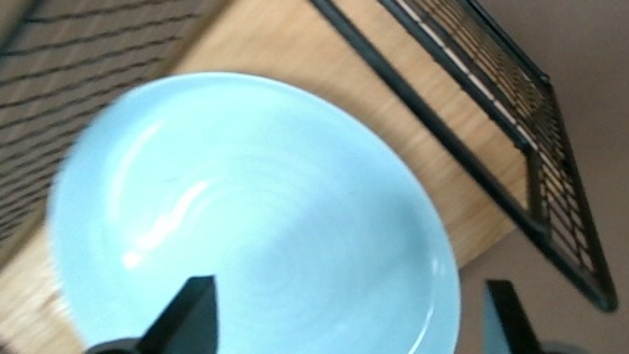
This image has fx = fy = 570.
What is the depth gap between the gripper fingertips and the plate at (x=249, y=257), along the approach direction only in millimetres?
84
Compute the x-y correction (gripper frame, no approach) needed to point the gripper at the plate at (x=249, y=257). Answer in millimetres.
51 left; 21 down
